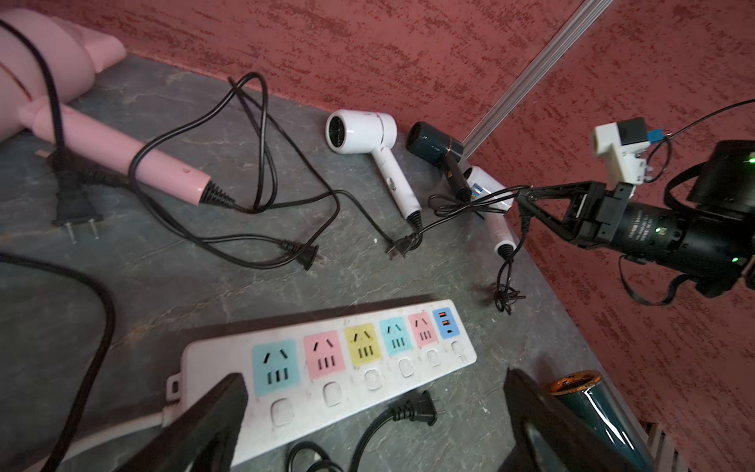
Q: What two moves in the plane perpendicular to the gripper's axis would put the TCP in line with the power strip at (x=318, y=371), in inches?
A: Move 2 inches to the left and 4 inches down.
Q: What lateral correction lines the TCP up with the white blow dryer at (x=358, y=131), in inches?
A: My estimate is 1 inch to the left.
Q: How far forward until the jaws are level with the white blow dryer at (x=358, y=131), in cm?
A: That'd be 39 centimetres.
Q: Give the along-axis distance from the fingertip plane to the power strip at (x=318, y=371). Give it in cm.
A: The power strip at (x=318, y=371): 9 centimetres.
